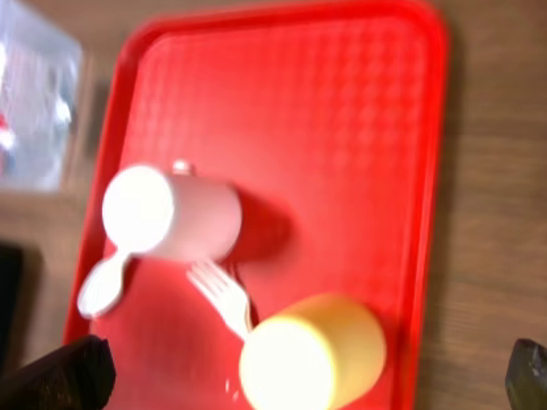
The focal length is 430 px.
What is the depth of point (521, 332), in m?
0.262
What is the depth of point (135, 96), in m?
0.406
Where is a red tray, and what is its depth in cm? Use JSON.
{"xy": [285, 93], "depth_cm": 34.7}
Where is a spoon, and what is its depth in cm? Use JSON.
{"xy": [101, 290], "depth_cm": 37.3}
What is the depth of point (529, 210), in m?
0.272
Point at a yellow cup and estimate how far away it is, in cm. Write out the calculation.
Location: (314, 349)
Edge pixels: (287, 310), (337, 409)
Apparent size = sqrt((337 - 287)**2 + (409 - 310)**2) = 111 px
Actual size ~ 5.8 cm
Depth = focal length * actual size / apparent size = 430 * 5.8 / 111 = 22.5 cm
